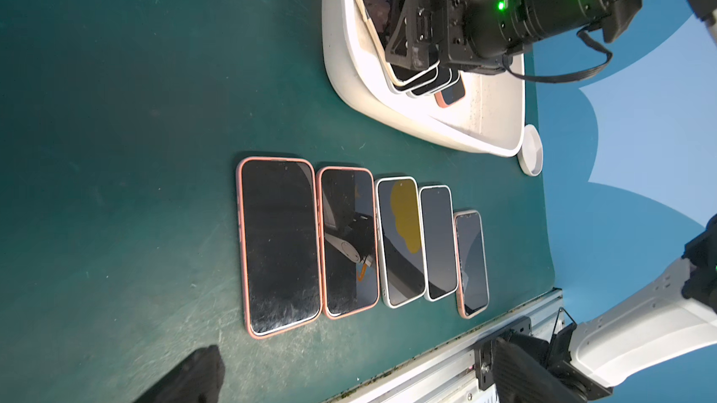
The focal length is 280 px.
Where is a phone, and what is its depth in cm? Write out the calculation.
Position in the image: (278, 234)
Edge pixels: (240, 248), (318, 243)
Size in the image = √((318 - 240)² + (248 - 243)²) = 78 px
Real size ≈ 7.2 cm
Depth = focal length · real size / size in the image = 280 · 7.2 / 78 = 25.8 cm
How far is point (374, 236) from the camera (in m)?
0.330
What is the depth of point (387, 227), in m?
0.347
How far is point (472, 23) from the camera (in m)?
0.260
